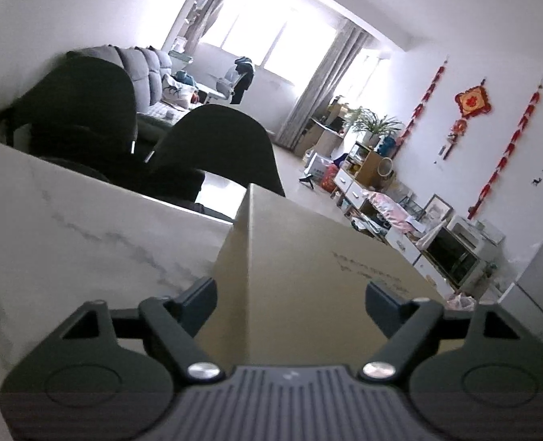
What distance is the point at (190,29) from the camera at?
134.0in
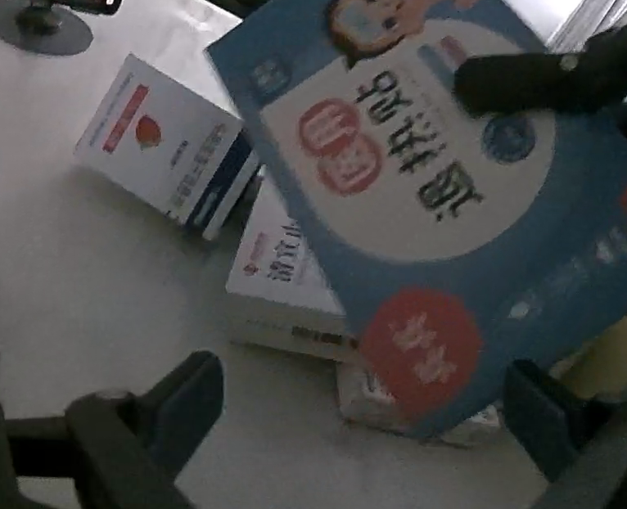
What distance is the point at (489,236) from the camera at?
7.0in
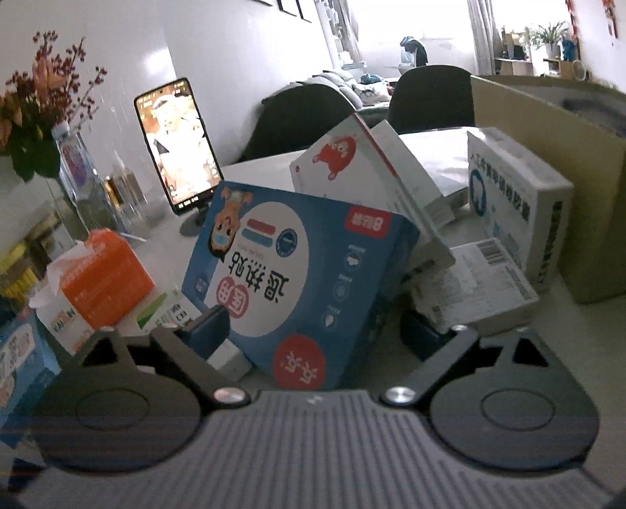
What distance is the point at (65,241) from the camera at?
13.9in
